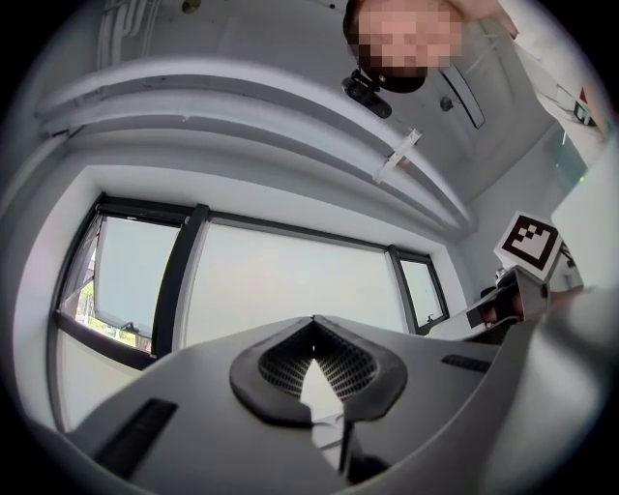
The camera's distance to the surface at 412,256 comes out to 1.488 m.
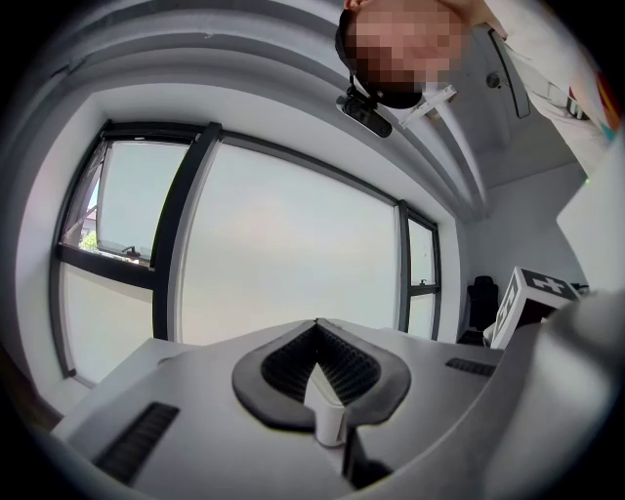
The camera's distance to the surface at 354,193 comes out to 1.125 m.
